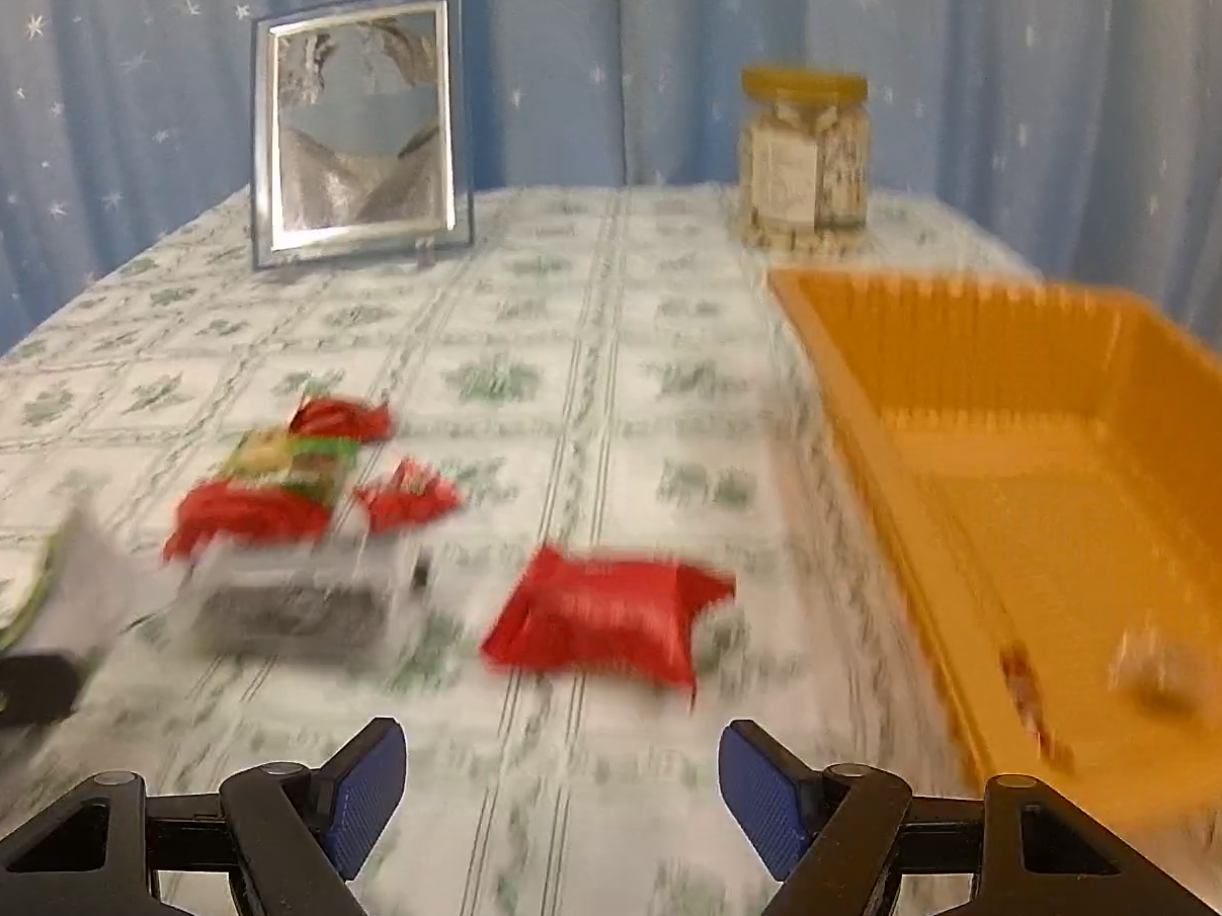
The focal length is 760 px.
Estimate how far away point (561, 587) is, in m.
0.21
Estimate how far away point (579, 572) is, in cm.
21.4
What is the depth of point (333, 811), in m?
0.09
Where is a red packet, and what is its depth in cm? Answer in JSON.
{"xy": [599, 612], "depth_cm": 20.2}
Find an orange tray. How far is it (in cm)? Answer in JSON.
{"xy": [1066, 476], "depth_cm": 28.3}
